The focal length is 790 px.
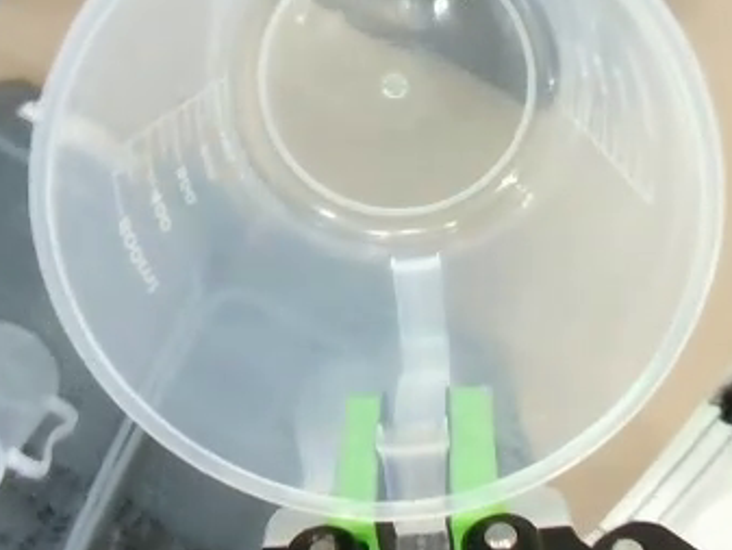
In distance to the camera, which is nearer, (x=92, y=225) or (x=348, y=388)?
(x=92, y=225)

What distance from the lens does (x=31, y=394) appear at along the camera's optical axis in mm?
544

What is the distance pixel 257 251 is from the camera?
166 mm

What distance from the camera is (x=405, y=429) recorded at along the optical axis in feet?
0.422

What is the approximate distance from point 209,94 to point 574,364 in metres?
0.086

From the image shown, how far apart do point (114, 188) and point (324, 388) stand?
5.2cm

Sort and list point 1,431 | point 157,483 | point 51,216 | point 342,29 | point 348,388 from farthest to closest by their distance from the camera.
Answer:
1. point 157,483
2. point 1,431
3. point 342,29
4. point 348,388
5. point 51,216

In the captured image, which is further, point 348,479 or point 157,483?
point 157,483

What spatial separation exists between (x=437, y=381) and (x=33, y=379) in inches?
19.32

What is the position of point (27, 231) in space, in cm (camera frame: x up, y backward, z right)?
(3.0, -55.0, -25.2)

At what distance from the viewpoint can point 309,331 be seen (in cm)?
15.6

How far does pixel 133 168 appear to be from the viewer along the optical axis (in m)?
0.129

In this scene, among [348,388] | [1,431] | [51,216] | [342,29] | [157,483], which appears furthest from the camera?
[157,483]

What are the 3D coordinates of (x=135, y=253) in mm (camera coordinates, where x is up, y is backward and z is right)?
(3, -129, -39)

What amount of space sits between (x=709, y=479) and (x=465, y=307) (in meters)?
0.691

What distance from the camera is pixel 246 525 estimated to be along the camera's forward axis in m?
0.627

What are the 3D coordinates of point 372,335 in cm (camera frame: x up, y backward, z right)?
(-1.2, -16.0, 0.1)

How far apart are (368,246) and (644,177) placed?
0.259ft

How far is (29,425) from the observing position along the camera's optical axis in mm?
534

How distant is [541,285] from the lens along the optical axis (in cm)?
14.8

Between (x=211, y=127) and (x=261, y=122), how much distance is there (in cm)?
2.0

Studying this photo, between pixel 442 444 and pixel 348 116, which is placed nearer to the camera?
pixel 442 444

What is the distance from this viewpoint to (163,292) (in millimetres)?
133
